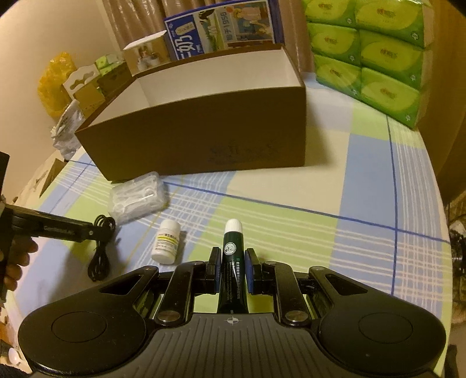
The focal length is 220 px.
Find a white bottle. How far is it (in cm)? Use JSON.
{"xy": [164, 249], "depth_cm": 21.7}
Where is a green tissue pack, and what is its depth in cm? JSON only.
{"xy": [337, 42], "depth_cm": 30.4}
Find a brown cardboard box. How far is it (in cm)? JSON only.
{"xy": [230, 109], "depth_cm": 22.5}
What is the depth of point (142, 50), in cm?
45.4
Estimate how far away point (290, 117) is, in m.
0.22
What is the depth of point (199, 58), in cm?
37.8
